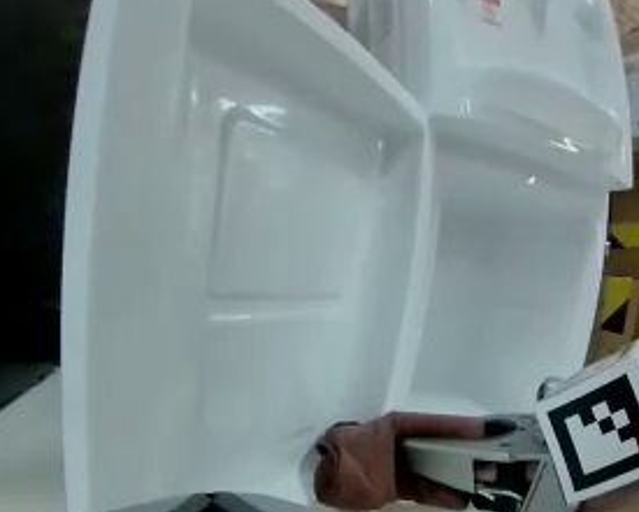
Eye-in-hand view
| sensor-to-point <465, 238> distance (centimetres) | 56 |
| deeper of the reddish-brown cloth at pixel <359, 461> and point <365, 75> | reddish-brown cloth at pixel <359, 461> |
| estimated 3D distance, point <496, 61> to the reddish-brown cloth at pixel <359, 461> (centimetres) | 39 |
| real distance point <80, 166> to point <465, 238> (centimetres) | 55 |
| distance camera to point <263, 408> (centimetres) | 24 |
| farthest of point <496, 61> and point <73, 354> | point <496, 61> |
